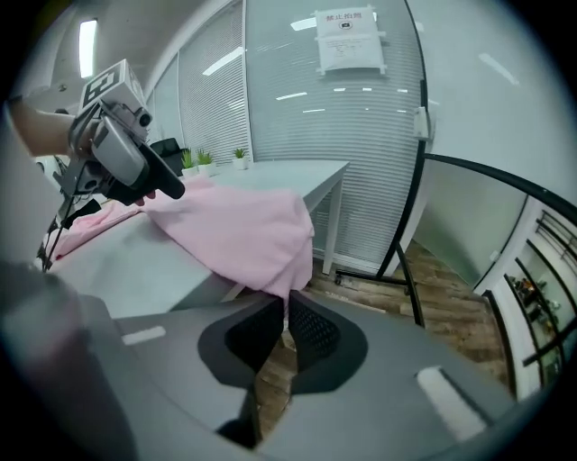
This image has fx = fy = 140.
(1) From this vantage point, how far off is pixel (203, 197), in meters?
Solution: 0.199 meters
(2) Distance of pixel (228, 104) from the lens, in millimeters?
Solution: 803 millimeters
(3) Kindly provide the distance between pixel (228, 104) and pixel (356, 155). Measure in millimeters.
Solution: 1017 millimeters
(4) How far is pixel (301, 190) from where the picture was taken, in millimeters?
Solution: 204 millimeters
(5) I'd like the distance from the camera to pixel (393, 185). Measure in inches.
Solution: 24.5 inches
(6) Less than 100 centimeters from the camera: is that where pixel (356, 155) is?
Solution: Yes
